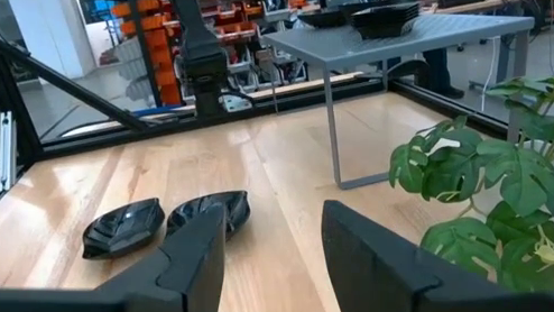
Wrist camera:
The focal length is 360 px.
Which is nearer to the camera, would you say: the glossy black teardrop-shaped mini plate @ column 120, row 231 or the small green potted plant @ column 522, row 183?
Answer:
small green potted plant
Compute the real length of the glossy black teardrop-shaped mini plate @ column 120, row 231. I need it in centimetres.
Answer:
8.7
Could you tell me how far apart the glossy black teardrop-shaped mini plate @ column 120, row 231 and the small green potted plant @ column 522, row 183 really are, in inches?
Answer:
13.5
